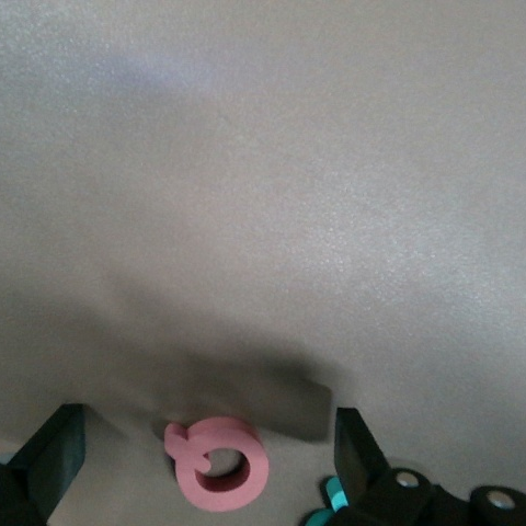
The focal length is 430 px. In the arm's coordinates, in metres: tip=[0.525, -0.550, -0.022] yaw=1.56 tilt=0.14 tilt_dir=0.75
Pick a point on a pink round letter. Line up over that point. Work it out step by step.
Pink round letter: at (217, 461)
Where the gripper would land: (211, 428)
Offset right in the picture ≈ 0.002 m
Offset up in the picture ≈ -0.005 m
Picture right, in the arm's axes = (cos(yaw), sin(yaw)) = (cos(1.56), sin(1.56)) = (0.011, 1.000)
Picture up, in the arm's axes = (-sin(yaw), cos(yaw)) = (-1.000, 0.011)
Move = offset right * picture right + offset up * picture up = 0.002 * (0.011, 1.000) + (-0.005) * (-1.000, 0.011) = (0.005, 0.002) m
Target = tip + move = (0.525, -0.550) + (0.005, 0.002) = (0.530, -0.548) m
Distance to move = sqrt(0.005^2 + 0.002^2) = 0.005 m
Lined up already (within 0.02 m)? 0.005 < 0.02, so yes
